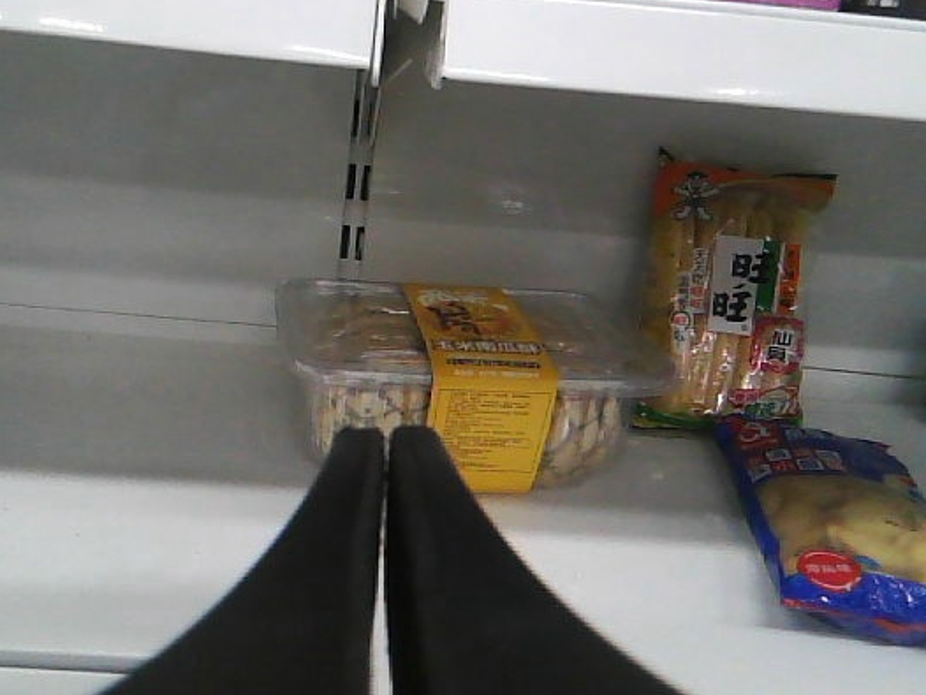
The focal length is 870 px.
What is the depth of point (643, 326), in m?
0.685
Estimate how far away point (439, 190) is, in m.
0.688
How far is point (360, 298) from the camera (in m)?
0.619
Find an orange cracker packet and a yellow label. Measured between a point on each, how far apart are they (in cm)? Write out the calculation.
Orange cracker packet: at (727, 303), depth ≈ 65.0 cm
Yellow label: at (442, 380), depth ≈ 50.4 cm
Difference in the image plane ≈ 22.5 cm
Depth difference = 65.0 − 50.4 = 14.6 cm
Straight-line distance = √(difference in the image plane² + depth difference²) = √(22.5² + 14.6²) = 26.8 cm
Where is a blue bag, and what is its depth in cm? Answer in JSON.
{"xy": [838, 532], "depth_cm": 48.8}
